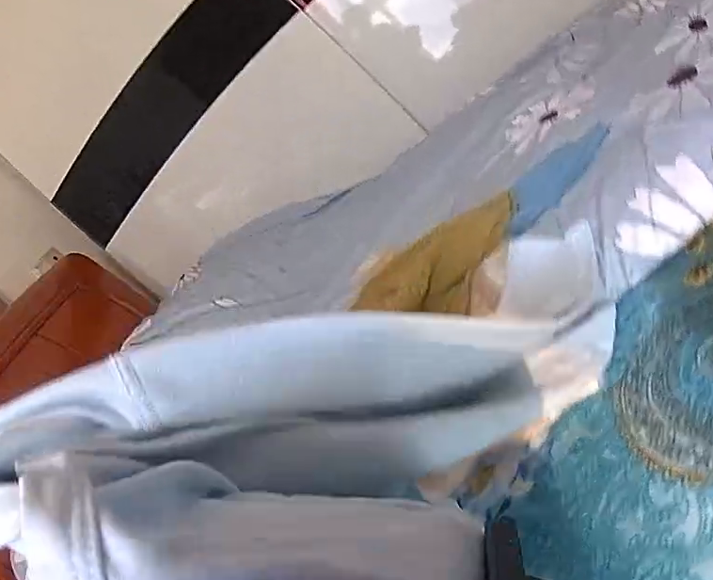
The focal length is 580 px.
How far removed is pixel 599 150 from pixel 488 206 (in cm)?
14.6

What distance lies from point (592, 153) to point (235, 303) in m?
0.848

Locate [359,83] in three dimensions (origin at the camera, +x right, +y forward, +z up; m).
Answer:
(-0.009, 1.705, 0.637)

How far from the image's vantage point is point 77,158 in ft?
6.037

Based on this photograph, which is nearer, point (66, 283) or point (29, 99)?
point (66, 283)

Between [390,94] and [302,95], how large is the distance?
27.0 cm

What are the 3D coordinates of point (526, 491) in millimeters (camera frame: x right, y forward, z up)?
(126, 401, -151)

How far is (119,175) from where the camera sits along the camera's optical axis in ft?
6.126

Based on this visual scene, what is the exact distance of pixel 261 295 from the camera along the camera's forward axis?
1.262 m

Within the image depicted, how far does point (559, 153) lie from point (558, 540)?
0.496m

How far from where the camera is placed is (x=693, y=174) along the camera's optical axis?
42.3 cm

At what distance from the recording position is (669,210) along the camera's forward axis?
43.2cm

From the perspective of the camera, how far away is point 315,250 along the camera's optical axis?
1363 mm

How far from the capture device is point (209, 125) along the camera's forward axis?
1.778 m

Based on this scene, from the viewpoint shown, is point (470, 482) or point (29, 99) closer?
point (470, 482)

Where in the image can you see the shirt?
(274,388)

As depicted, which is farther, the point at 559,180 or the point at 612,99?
the point at 612,99

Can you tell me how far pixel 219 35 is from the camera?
5.429 ft
